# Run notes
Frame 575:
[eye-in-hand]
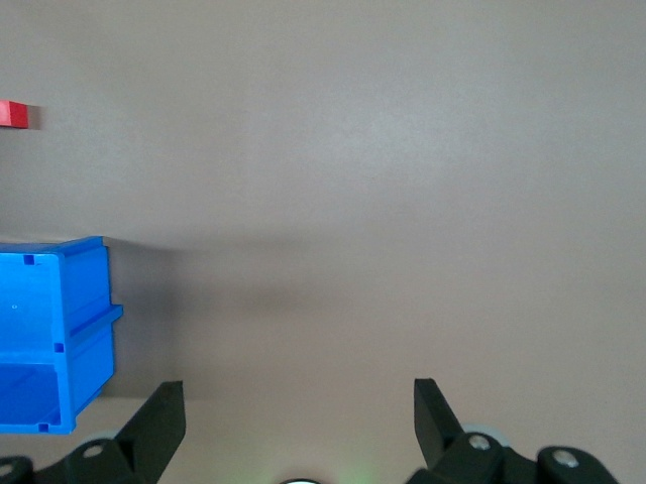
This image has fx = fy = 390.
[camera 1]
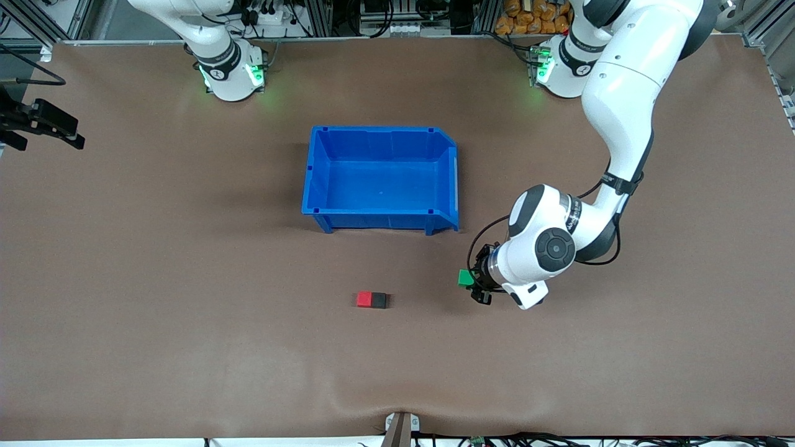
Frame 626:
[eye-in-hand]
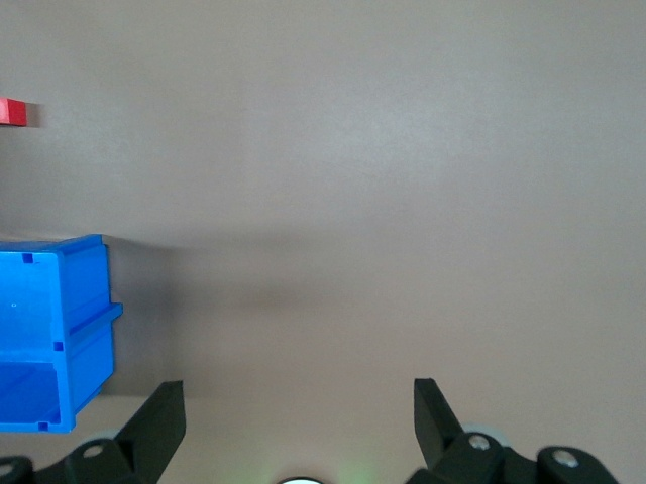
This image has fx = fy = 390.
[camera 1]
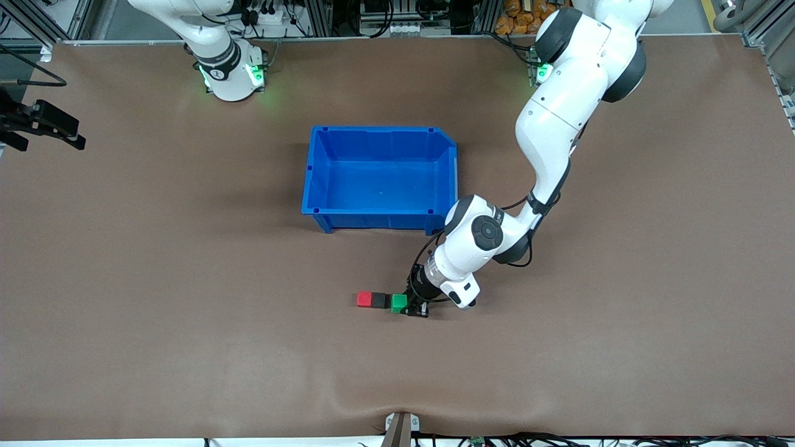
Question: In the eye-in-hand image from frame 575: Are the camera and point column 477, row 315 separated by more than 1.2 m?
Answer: No.

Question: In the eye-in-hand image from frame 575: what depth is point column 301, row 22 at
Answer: About 0.576 m.

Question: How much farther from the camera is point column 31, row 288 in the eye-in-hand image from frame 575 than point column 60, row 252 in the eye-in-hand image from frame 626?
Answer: 0.151 m.

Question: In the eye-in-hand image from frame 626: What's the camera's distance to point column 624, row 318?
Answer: About 0.651 m.

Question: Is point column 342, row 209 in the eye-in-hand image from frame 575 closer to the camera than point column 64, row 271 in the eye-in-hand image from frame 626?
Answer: No.

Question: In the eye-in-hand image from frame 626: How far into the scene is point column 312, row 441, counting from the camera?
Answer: About 0.689 m.

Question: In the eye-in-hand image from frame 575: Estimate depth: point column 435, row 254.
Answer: About 0.634 m.

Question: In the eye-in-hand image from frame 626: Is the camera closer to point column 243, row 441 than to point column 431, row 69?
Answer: No.

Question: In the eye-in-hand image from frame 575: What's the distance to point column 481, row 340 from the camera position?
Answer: About 0.658 m.

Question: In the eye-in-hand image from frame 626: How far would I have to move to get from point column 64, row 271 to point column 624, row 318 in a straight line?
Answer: About 0.854 m.

